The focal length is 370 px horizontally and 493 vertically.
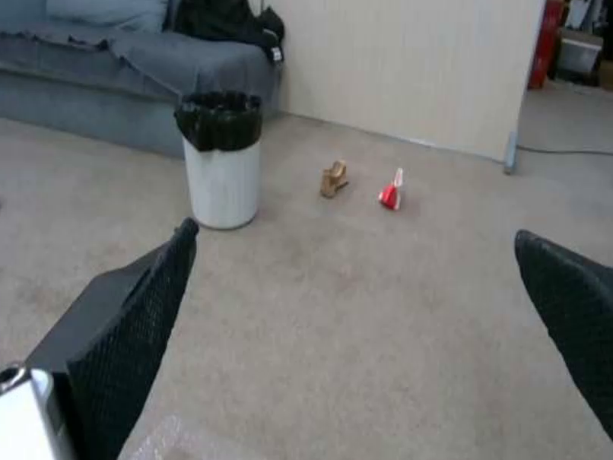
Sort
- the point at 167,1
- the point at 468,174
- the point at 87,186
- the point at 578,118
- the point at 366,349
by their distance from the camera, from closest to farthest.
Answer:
the point at 366,349 → the point at 87,186 → the point at 468,174 → the point at 167,1 → the point at 578,118

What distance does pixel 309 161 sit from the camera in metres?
1.56

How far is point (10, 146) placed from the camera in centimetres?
153.0

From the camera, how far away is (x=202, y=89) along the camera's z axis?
138.6 centimetres

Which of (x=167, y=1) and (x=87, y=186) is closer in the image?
(x=87, y=186)

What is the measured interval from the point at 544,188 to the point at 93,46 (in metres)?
1.83

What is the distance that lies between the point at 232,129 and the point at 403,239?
544 mm

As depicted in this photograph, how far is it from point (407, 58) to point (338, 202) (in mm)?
818

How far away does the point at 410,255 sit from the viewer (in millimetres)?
1043

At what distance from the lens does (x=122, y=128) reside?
157.3cm

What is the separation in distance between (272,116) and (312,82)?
0.26 metres

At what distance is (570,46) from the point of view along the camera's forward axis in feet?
11.83

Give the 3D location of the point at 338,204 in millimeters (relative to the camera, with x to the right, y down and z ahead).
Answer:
(110, -65, 1273)

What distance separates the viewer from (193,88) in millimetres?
1376

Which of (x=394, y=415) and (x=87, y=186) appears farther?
(x=87, y=186)

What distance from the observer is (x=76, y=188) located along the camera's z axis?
1.28 m

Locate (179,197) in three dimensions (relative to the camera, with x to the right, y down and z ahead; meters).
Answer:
(-0.419, -0.080, 1.263)

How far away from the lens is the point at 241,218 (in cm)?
111.2

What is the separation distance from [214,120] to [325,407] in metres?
0.61

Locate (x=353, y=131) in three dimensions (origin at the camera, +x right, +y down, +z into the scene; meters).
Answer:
(0.244, -0.377, 1.924)

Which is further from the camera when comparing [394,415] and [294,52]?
[294,52]

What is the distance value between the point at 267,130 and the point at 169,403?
1349mm

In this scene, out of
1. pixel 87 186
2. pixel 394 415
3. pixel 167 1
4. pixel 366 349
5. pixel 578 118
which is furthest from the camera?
pixel 578 118
